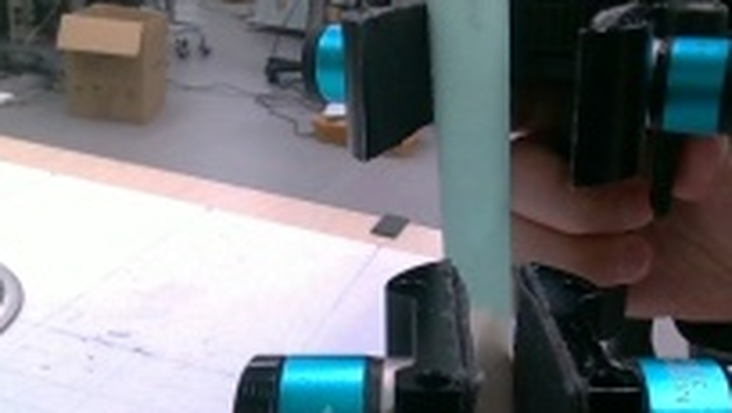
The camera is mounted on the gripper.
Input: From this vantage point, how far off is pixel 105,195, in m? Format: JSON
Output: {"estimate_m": 0.562}
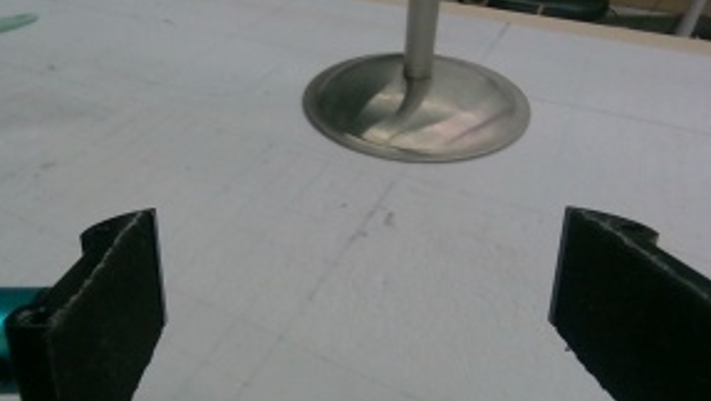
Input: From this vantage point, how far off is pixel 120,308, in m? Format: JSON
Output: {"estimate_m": 0.078}
